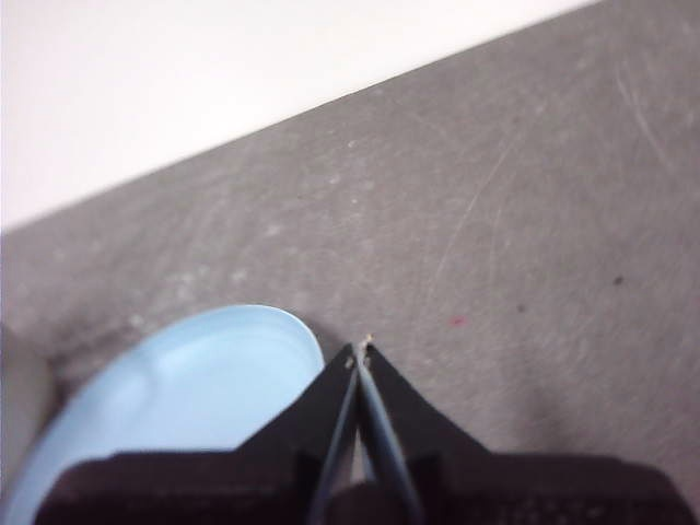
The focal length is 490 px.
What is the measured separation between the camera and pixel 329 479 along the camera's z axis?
83 millimetres

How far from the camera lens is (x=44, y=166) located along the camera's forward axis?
824mm

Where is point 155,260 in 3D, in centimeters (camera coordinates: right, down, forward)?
(-21.6, 0.0, 52.8)

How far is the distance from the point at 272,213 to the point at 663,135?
34.6cm

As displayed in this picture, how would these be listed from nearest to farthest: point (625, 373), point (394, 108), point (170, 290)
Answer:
1. point (625, 373)
2. point (170, 290)
3. point (394, 108)

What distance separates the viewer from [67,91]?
748mm

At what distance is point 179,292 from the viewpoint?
45.2cm

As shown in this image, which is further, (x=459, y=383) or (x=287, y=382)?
(x=287, y=382)

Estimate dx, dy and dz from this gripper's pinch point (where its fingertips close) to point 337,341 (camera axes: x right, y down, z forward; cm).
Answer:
(-1.4, 2.7, 18.6)

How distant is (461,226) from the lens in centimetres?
36.3

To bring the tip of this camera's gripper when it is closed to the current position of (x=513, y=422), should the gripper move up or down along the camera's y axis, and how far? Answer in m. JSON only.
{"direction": "down", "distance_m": 0.049}

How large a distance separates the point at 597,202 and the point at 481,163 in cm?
12.0

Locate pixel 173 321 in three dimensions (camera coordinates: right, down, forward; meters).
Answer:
(-0.157, 0.051, 0.418)

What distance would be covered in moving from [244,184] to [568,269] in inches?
16.69

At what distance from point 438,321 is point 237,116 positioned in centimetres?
58.6

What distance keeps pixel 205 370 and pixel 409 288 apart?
0.15m

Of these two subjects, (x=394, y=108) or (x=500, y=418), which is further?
(x=394, y=108)

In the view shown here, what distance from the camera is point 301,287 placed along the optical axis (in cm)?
38.4

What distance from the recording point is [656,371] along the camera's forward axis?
222mm

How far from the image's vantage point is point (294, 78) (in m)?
0.73

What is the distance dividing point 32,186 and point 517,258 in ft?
2.81

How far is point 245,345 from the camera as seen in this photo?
1.118ft

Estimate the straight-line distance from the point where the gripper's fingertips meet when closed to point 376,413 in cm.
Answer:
4.0

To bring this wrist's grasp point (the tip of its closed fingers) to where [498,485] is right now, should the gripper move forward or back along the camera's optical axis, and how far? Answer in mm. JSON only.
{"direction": "back", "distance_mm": 80}

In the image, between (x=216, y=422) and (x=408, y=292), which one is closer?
(x=216, y=422)

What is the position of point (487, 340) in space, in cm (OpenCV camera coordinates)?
(7.1, 4.4, 27.3)

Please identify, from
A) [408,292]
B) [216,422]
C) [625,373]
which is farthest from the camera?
[408,292]
